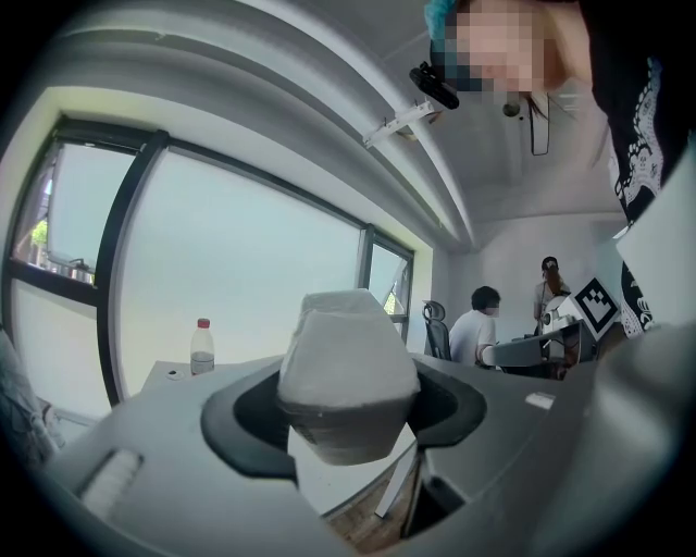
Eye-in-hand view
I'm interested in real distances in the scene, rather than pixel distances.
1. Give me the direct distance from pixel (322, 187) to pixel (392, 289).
152.6 cm
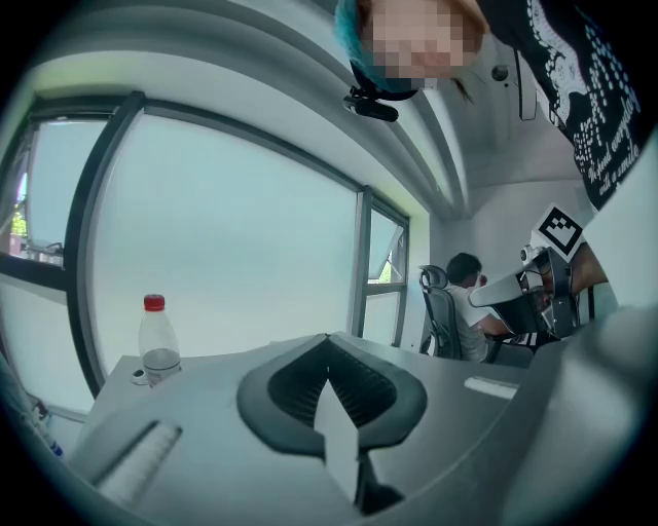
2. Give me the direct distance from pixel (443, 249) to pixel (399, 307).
137.1 cm
